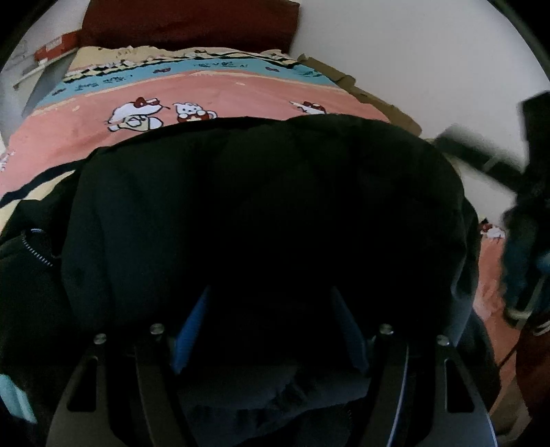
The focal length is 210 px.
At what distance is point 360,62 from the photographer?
0.808m

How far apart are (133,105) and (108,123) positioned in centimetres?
10.1

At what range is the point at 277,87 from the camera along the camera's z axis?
694 millimetres

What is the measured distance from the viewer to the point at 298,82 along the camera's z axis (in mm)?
831

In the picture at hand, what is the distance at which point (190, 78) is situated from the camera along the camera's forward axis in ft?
1.819

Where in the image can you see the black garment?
(268, 192)

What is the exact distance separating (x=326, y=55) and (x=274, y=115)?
100.7 cm

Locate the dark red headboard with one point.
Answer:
(189, 24)

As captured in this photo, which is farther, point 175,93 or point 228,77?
point 228,77

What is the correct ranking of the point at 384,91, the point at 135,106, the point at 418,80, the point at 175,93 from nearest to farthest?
the point at 135,106
the point at 175,93
the point at 418,80
the point at 384,91

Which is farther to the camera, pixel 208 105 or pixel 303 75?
pixel 303 75

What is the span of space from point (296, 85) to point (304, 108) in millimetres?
305

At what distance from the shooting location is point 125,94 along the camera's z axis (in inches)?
15.97

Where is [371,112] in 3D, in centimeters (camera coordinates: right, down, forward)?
(45.1, -54.2, 77.0)

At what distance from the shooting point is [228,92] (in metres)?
0.527

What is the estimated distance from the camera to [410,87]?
0.645 m

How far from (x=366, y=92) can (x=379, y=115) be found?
0.238 meters

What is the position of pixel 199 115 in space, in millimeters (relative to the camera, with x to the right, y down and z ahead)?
(-164, -263, 403)

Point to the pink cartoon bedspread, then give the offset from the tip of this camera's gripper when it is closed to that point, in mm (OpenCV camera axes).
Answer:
[206,92], offset (-191, -436, 361)

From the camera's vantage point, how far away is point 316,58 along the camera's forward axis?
1046 mm
